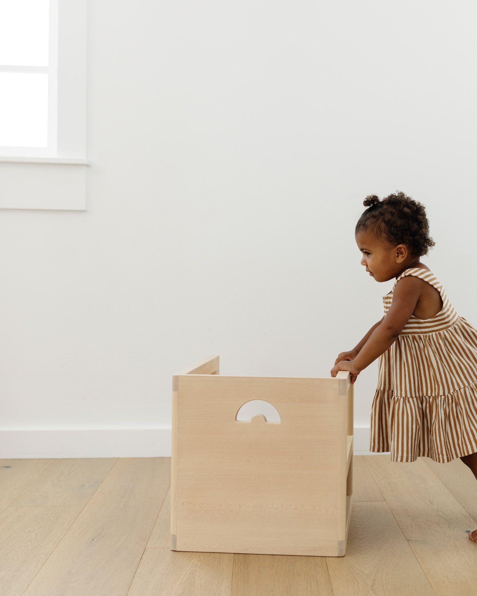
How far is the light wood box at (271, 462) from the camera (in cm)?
82.0
